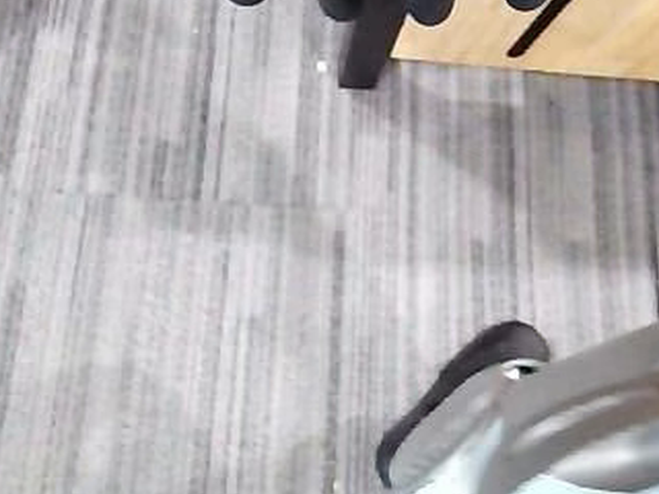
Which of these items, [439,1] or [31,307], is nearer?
[439,1]

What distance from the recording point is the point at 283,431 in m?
0.59

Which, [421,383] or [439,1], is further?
[421,383]

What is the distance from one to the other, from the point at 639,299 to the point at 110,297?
19.93 inches

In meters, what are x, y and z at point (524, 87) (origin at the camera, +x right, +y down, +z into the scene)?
(0.207, -0.169, 0.628)

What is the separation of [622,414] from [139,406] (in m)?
0.49

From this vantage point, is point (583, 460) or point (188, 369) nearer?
point (583, 460)

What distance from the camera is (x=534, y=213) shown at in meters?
0.61

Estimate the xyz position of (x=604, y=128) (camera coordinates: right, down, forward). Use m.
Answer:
(0.294, -0.125, 0.628)

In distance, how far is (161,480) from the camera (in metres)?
0.58

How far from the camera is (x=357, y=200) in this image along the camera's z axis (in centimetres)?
60.8

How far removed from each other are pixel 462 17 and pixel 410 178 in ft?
0.54

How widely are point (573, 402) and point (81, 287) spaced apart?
0.49 meters

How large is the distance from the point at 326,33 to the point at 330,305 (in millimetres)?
274

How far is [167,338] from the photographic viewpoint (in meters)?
0.59

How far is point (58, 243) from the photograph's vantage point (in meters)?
0.59

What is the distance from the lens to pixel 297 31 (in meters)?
0.62

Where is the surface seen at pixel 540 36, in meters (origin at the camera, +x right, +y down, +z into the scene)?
(0.197, -0.197, 0.545)

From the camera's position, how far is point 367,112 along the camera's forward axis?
616 millimetres

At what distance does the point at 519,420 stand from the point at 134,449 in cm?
44.1

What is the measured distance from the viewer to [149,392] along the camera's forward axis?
58.8cm
